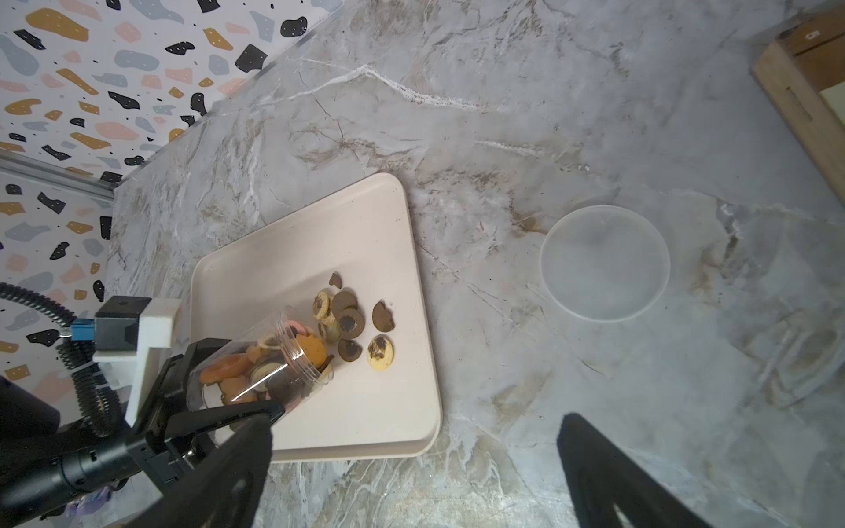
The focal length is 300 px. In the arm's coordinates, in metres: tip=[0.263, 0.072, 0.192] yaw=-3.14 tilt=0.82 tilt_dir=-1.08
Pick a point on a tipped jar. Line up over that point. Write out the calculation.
Tipped jar: at (293, 353)
Spot straight below the gripper: (512, 375)
Error right in the picture ≈ -0.182 m
Error up in the picture ≈ 0.014 m
Picture right, in the arm's axes = (cos(yaw), sin(yaw)) = (cos(-3.14), sin(-3.14)) = (-1.000, -0.002)
Picture up, in the arm's axes = (-sin(yaw), cos(yaw)) = (0.002, -1.000)
Move = error right × picture right + error up × picture up = -0.182 × (-1.000, -0.002) + 0.014 × (0.002, -1.000) = (0.182, -0.014) m
New position = tip + move = (0.263, 0.072) + (0.182, -0.014) = (0.445, 0.058) m
Distance to move = √(0.182² + (-0.014)²) = 0.183 m
Lined up to begin with (within 0.02 m)? 0.183 ≥ 0.02, so no
